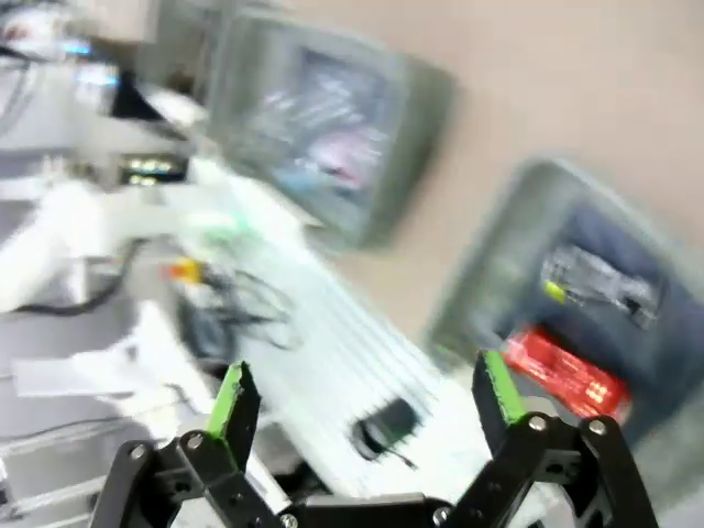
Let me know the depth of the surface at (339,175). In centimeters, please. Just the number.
50.9
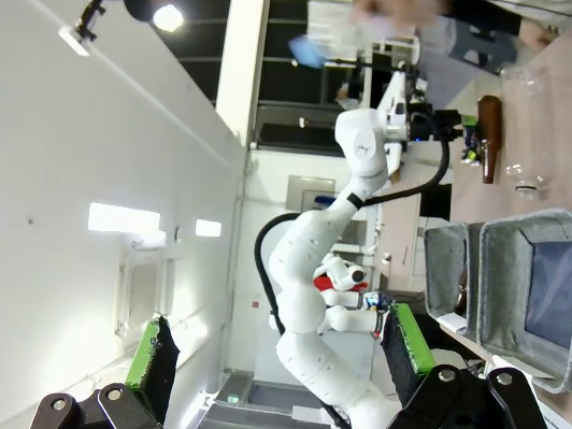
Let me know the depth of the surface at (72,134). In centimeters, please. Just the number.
197.8
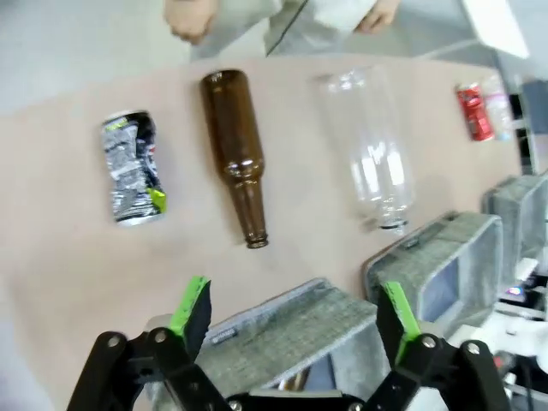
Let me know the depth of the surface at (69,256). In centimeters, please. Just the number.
27.6
